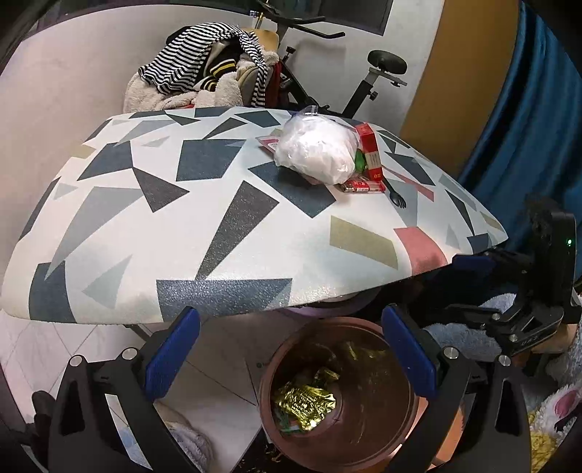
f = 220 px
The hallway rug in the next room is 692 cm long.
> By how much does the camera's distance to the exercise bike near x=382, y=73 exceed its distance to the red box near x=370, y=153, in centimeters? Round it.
The exercise bike near x=382, y=73 is 48 centimeters farther back.
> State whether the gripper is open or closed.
Open.
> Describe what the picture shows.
A gripper is in front of a table with a geometric pattern that has crumpled packaging and a black utensil on it, with a round brown bin below and an exercise bike behind.
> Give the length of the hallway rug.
The hallway rug is 692 cm long.
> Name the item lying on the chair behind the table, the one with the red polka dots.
It's black-and-white striped, not polka-dotted.
